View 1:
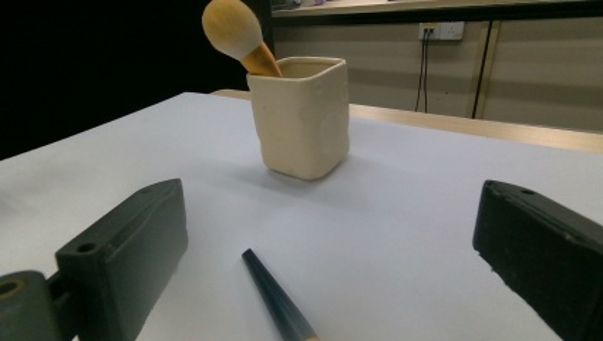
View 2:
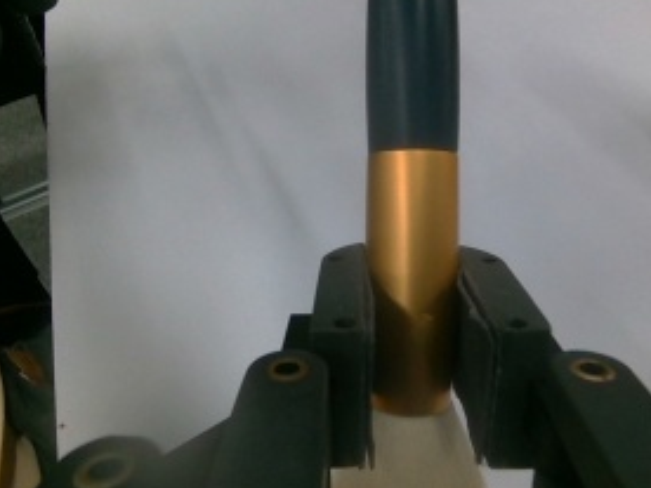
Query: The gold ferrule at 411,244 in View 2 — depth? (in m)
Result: 0.075 m
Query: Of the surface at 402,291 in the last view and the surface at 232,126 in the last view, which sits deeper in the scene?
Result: The surface at 232,126 in the last view
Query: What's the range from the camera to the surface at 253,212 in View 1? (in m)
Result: 0.289 m
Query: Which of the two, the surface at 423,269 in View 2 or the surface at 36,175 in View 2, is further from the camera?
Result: The surface at 36,175 in View 2
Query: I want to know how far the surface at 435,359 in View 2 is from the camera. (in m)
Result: 0.078 m
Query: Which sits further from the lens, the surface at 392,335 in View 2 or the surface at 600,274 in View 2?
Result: The surface at 600,274 in View 2
